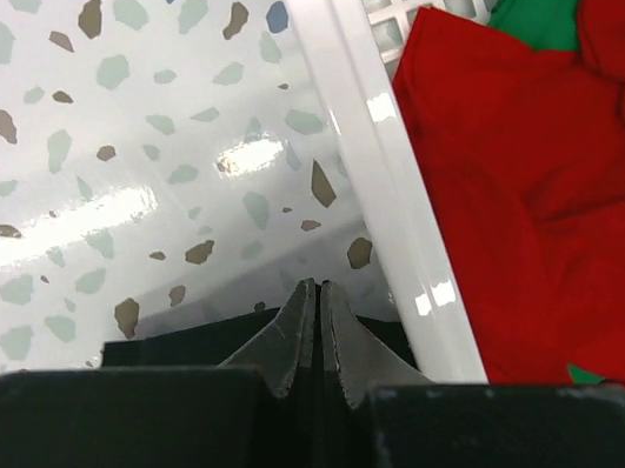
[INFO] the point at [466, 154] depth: 20.6 centimetres
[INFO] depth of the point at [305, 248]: 26.8 centimetres
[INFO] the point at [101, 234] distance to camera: 26.2 centimetres
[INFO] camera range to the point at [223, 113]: 25.1 centimetres
